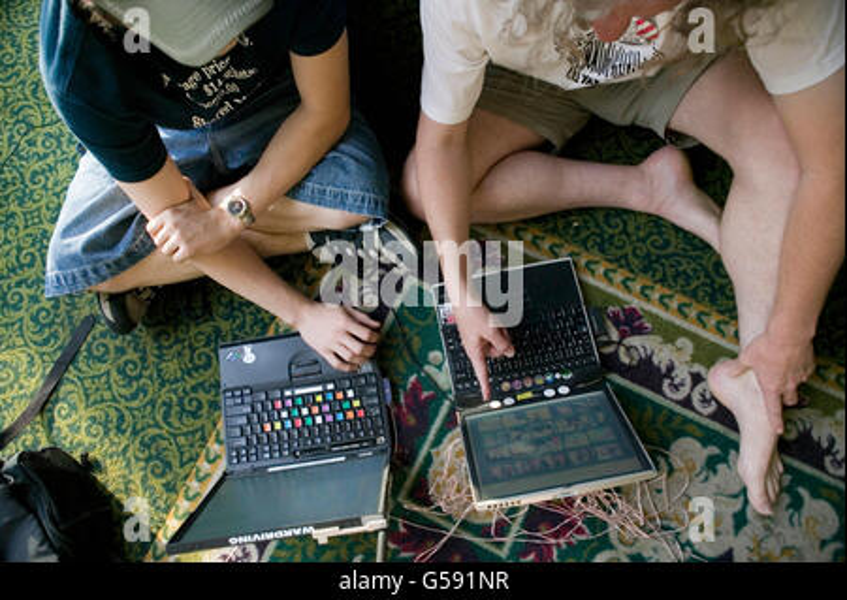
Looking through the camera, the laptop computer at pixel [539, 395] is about 1.66 meters away.
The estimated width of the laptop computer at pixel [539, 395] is 0.27 meters.
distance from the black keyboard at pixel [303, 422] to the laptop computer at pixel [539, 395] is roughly 0.43 meters
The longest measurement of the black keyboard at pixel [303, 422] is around 0.30 meters.
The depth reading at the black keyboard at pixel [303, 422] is 1.68 meters.
